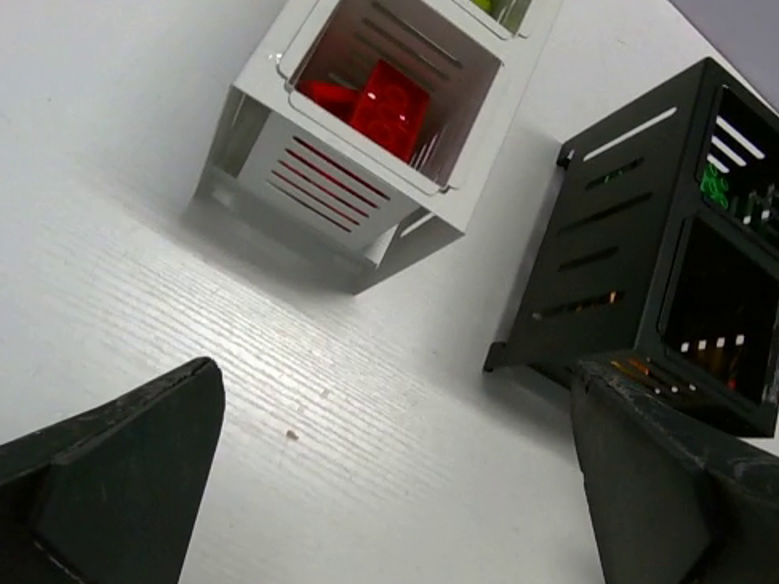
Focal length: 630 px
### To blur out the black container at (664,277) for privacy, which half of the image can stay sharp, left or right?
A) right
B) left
B

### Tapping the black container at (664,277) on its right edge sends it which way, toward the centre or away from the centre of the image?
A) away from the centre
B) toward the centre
B

